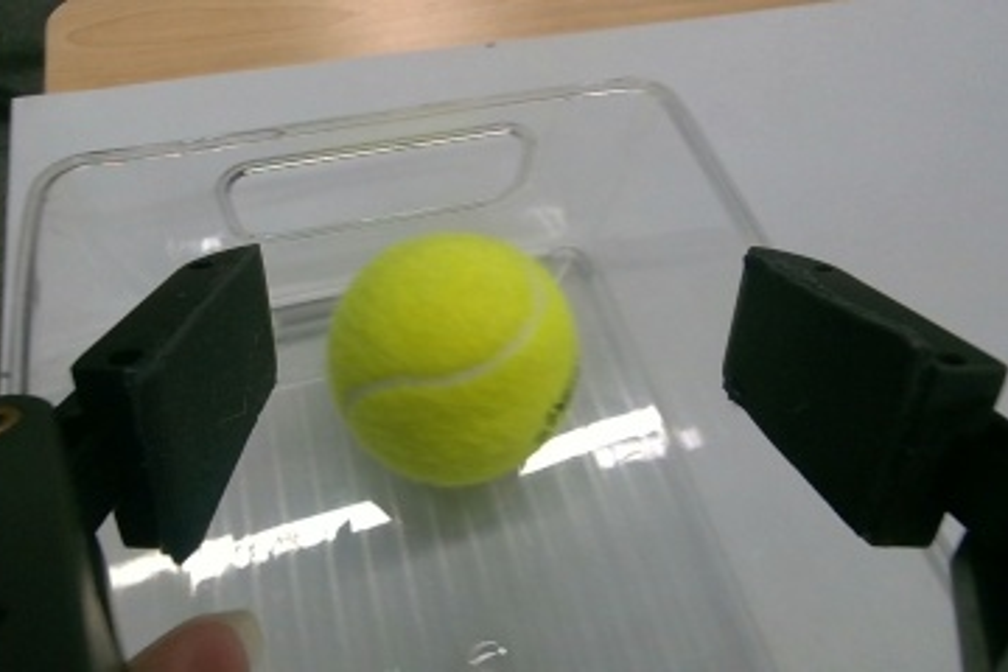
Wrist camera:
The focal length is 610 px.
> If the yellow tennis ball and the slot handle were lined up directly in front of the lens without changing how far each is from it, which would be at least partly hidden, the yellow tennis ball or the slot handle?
The slot handle
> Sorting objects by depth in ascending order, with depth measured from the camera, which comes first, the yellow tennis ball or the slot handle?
The yellow tennis ball
